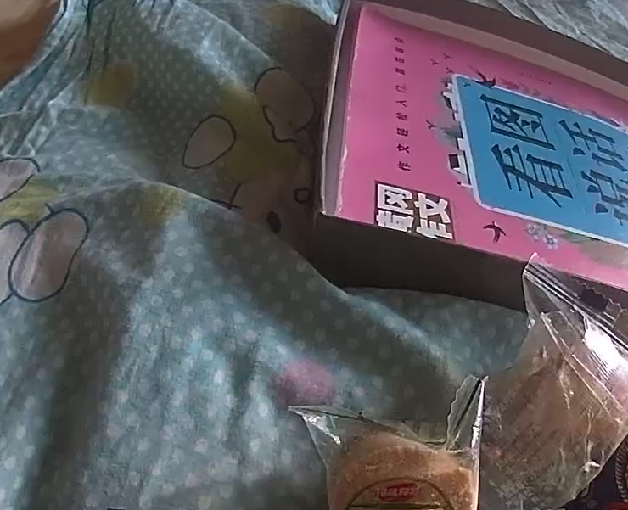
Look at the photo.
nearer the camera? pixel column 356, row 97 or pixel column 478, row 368 Out of pixel column 356, row 97 and pixel column 478, row 368, closest to the camera is pixel column 478, row 368.
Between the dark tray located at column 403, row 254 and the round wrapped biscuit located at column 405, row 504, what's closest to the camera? The nearer to the camera, of the dark tray located at column 403, row 254 and the round wrapped biscuit located at column 405, row 504, is the round wrapped biscuit.
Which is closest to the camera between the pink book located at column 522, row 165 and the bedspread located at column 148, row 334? Comparing the pink book located at column 522, row 165 with the bedspread located at column 148, row 334, the nearer to the camera is the bedspread.
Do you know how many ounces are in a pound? There are 16 ounces in a pound.
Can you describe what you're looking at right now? I see a pink book with Chinese writing in an open box, next to two snacks in clear wrappers, on a blue-green fabric with white dots and cartoon designs.
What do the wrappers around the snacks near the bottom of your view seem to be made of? Clear plastic
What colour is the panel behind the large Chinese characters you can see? Blue
